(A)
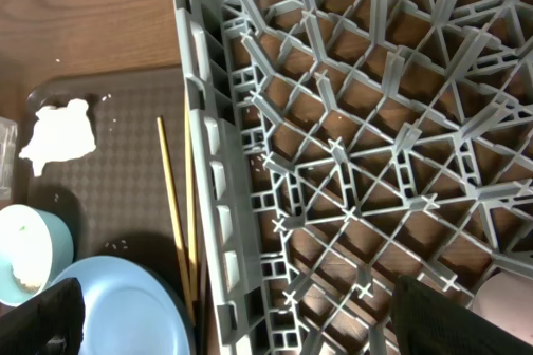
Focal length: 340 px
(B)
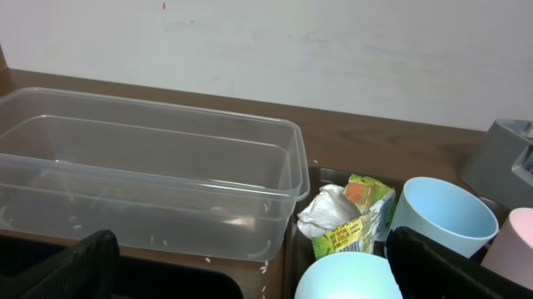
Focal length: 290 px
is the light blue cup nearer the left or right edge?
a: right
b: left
a: right
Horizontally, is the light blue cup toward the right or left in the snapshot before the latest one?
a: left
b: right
a: left
